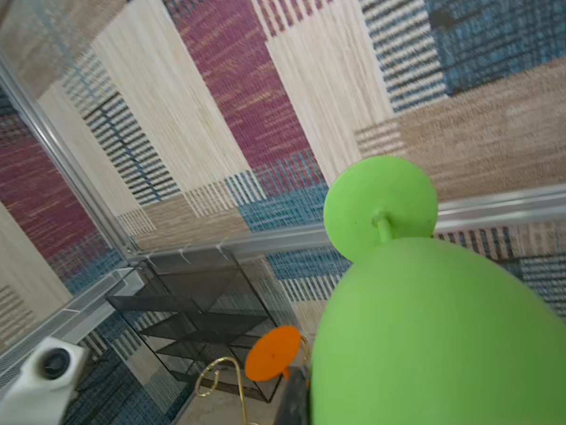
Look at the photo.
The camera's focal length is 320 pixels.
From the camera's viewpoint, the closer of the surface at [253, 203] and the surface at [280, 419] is the surface at [280, 419].
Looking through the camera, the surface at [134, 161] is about 72.9 centimeters away.
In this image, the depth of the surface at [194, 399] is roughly 90.7 centimeters.
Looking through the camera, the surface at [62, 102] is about 73.8 centimeters away.
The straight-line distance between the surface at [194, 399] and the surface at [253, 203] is 59.9 centimeters.
